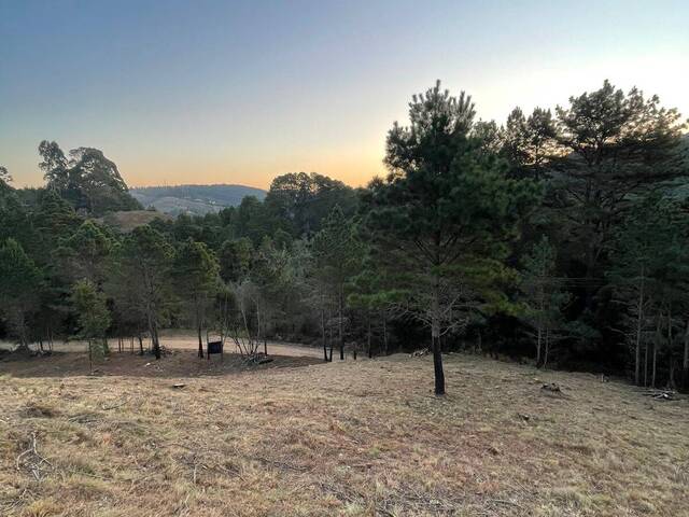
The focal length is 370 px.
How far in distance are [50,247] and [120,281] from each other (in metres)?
16.0

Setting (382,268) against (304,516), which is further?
(382,268)

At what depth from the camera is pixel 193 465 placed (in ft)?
17.5

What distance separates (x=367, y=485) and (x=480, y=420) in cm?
512

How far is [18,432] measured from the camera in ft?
17.6

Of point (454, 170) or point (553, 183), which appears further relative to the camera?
point (553, 183)

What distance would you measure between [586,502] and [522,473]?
1.03 metres

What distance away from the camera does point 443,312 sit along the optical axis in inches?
445

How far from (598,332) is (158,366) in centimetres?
2675

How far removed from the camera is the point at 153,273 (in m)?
26.2

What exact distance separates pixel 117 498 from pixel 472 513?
444cm

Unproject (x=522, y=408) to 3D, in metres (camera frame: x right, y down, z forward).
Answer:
(5.18, 4.37, 10.79)

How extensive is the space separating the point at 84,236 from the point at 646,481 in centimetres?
3423

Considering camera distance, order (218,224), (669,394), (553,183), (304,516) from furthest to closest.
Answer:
(218,224), (553,183), (669,394), (304,516)

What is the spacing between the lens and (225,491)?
476 centimetres

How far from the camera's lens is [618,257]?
61.5 feet

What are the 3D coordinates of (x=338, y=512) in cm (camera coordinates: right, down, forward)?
(-7, 316, 462)

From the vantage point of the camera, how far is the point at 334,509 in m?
4.66

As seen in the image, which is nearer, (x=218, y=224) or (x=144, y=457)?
(x=144, y=457)

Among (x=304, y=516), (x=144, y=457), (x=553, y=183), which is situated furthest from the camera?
(x=553, y=183)

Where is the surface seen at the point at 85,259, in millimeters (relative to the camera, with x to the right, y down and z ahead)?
(-20661, 43, 29609)

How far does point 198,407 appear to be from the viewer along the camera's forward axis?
27.1 ft

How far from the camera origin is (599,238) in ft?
73.4
